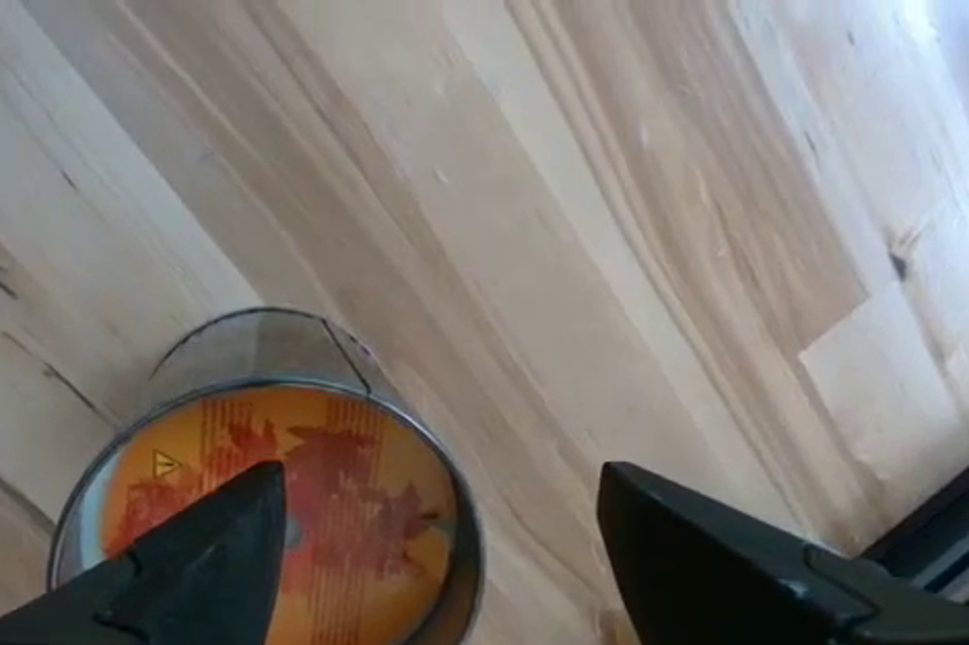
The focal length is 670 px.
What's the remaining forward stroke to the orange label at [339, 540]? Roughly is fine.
2 centimetres
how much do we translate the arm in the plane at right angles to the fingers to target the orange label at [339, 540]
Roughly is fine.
Left 2 centimetres / down 2 centimetres
